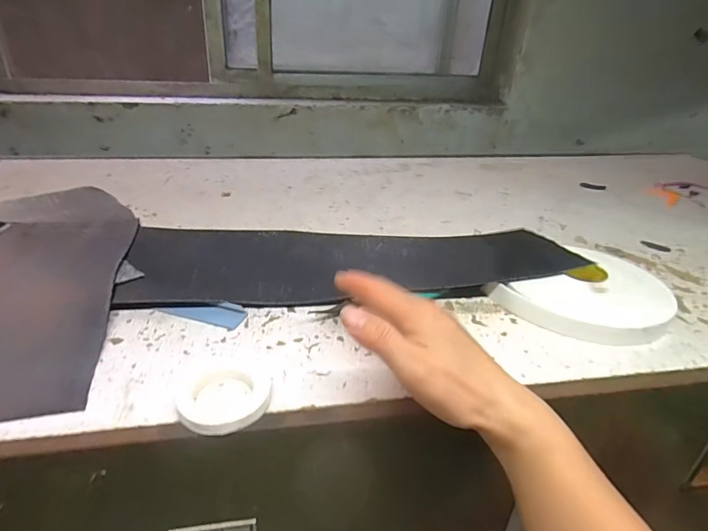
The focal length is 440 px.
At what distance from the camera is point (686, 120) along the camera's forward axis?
1768mm

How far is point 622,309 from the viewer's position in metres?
0.381

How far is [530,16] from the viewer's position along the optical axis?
58.98 inches

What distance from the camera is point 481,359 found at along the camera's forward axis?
263mm

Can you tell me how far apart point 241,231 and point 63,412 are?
0.933 ft

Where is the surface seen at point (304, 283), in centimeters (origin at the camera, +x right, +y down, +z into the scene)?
(-4.8, 1.8, 41.7)

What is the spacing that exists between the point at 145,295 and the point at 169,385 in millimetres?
111

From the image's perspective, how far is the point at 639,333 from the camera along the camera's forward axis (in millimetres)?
366

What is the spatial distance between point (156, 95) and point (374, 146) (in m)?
0.788

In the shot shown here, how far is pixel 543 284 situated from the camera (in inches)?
16.09

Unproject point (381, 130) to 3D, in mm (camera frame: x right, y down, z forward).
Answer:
(97, -500, 1629)

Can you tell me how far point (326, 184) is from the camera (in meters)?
0.692

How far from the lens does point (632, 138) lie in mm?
1801

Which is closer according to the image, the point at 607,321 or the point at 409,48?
the point at 607,321

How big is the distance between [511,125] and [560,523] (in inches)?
65.48

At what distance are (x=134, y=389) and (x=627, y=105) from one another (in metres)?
2.002

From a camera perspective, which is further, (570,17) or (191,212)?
(570,17)

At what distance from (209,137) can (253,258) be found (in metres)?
1.223

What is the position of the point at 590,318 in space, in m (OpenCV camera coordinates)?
(0.198, 0.045, 0.379)

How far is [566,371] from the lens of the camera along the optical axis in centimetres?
34.1

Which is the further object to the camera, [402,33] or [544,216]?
[402,33]

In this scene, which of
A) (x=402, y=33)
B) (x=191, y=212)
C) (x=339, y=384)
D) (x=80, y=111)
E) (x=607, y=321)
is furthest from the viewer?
(x=402, y=33)

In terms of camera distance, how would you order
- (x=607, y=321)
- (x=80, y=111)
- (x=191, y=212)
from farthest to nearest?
(x=80, y=111) → (x=191, y=212) → (x=607, y=321)
